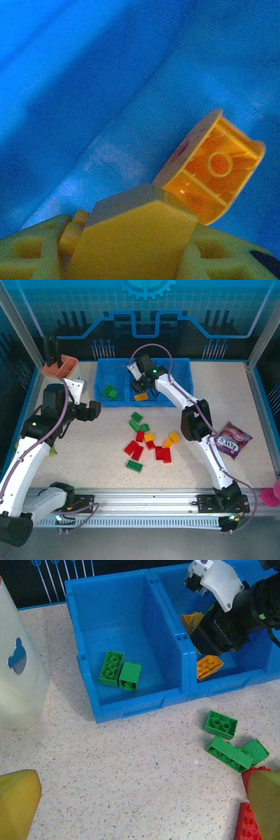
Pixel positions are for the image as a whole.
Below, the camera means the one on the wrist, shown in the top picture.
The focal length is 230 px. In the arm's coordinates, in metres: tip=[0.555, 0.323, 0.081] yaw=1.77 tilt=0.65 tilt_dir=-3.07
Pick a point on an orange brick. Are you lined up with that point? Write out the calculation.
Orange brick: at (212, 169)
Going straight down, the gripper lands at: (117, 227)
Error right in the picture ~ 0.053 m
Error up in the picture ~ 0.024 m
Picture right, in the arm's axes = (cos(yaw), sin(yaw)) = (cos(1.77), sin(1.77)) = (-0.198, 0.980)
Picture up, in the arm's axes = (-sin(yaw), cos(yaw)) = (-0.980, -0.198)
Move = error right * picture right + error up * picture up = 0.053 * (-0.198, 0.980) + 0.024 * (-0.980, -0.198) = (-0.034, 0.047) m
Goal = tip + move = (0.555, 0.323) + (-0.034, 0.047) = (0.521, 0.370) m
Length of the move = sqrt((-0.034)**2 + 0.047**2) = 0.058 m
Lined up (within 0.02 m)? 0.058 >= 0.02, so no
